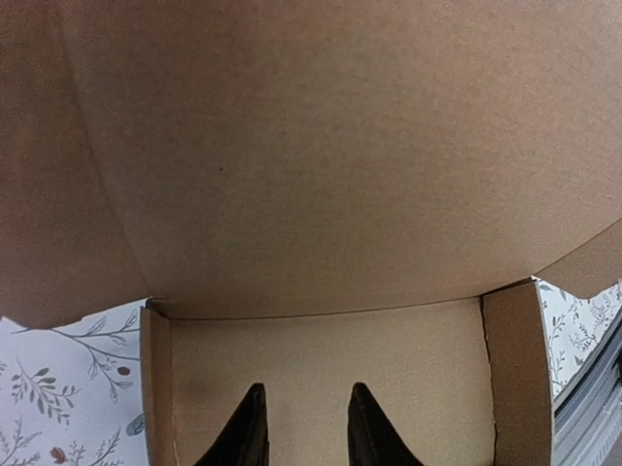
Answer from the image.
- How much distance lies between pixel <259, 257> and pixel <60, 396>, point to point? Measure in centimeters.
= 17.2
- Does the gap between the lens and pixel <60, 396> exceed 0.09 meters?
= Yes.
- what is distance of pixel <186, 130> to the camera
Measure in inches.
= 2.3
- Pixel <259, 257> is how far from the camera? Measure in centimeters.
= 11.3
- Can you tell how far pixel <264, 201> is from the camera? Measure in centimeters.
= 8.3
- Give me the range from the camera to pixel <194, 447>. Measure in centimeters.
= 16.5
